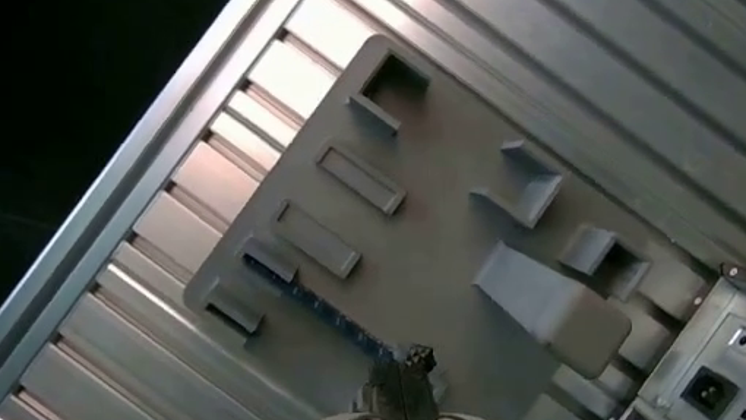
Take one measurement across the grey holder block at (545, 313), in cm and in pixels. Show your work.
Real size: about 2.7 cm
Edges: (531, 333), (571, 279)
Size in pixels = sqrt((571 - 531)^2 + (333 - 279)^2) = 67 px
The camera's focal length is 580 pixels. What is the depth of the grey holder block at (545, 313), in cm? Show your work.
Depth = focal length * real size / size in pixels = 580 * 2.7 / 67 = 23.4 cm
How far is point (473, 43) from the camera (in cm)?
37.0
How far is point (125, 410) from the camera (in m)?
0.36
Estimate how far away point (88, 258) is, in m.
0.36
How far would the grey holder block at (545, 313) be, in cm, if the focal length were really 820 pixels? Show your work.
Depth = focal length * real size / size in pixels = 820 * 2.7 / 67 = 33.0 cm
